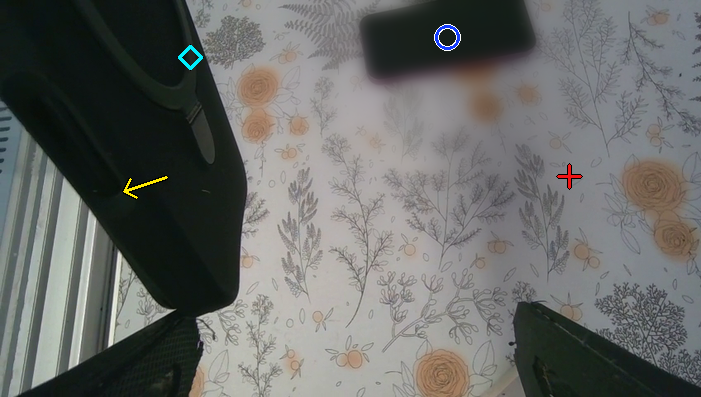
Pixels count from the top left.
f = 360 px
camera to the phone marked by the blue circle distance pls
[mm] About 313 mm
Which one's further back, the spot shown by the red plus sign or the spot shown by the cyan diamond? The spot shown by the red plus sign
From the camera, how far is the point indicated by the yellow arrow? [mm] About 66 mm
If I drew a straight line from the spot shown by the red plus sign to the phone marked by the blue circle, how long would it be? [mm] About 156 mm
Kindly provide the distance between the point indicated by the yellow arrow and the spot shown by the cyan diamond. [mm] About 47 mm
